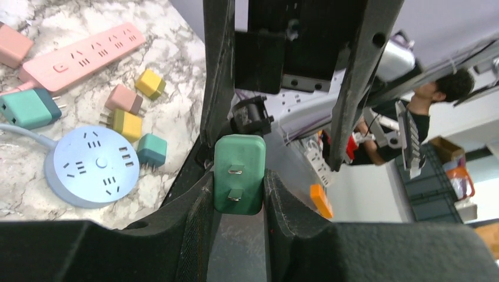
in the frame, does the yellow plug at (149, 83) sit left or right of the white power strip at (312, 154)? Left.
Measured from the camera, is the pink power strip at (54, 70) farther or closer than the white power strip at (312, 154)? Closer.
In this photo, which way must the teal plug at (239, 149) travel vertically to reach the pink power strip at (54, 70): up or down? Up.
